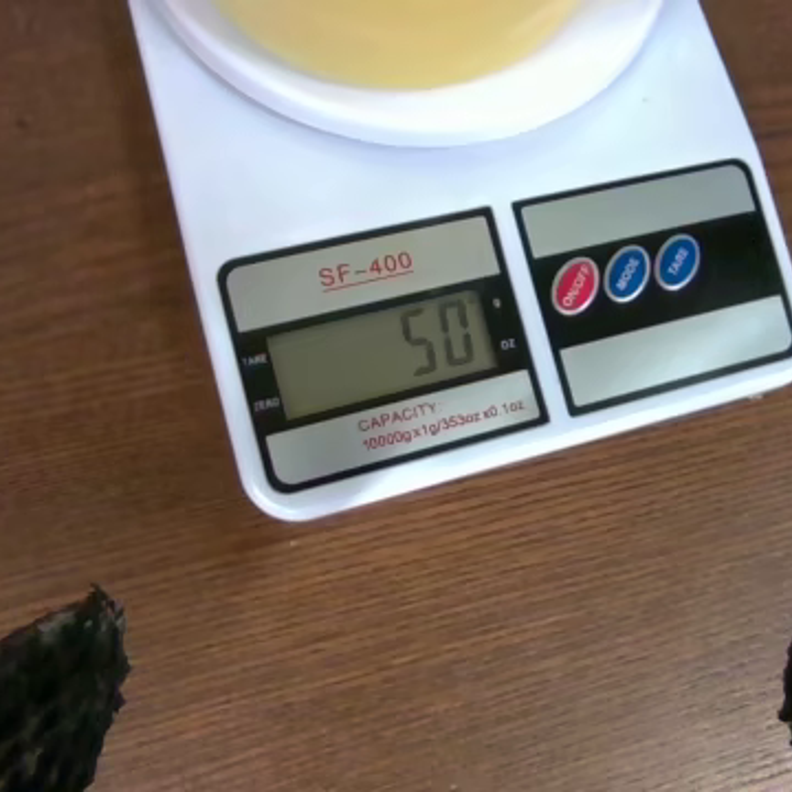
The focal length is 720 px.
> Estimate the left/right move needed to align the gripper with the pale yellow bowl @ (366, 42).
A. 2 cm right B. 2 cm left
B. 2 cm left
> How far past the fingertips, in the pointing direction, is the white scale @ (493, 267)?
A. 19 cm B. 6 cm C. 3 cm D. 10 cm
D. 10 cm
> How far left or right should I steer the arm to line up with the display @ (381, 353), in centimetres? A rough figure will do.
2 cm left.
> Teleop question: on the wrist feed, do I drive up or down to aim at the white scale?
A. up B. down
A. up
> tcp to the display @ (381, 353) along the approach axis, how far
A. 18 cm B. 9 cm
B. 9 cm
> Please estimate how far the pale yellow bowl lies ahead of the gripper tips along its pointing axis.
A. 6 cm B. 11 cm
B. 11 cm
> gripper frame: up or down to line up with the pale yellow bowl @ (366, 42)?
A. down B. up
B. up
